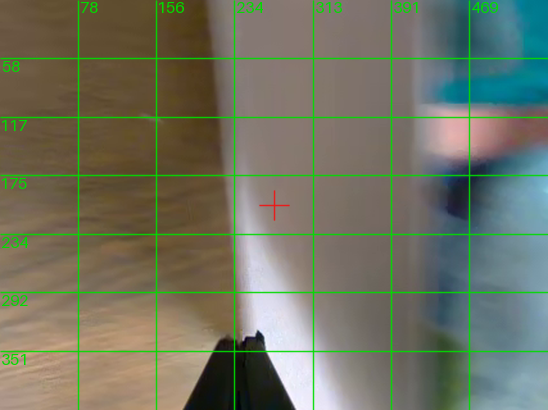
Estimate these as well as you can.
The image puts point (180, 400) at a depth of 0.159 m.
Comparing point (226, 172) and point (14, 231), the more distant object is point (226, 172).
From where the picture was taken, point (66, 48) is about 0.121 m away.
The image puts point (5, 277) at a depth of 0.125 m.
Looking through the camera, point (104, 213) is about 0.135 m away.
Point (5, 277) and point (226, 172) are 0.080 m apart.
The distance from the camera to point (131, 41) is 0.129 m.
